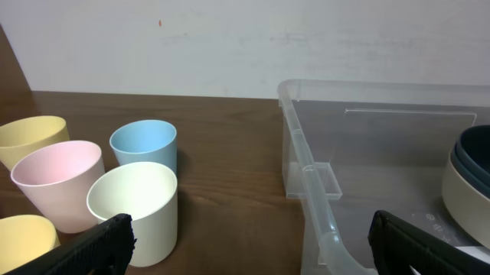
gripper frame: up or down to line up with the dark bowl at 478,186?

down

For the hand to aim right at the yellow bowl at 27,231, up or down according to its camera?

down

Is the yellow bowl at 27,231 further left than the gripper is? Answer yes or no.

Yes.

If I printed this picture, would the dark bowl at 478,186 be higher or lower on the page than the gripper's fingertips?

Higher.

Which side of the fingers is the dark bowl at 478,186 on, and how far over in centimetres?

right by 23

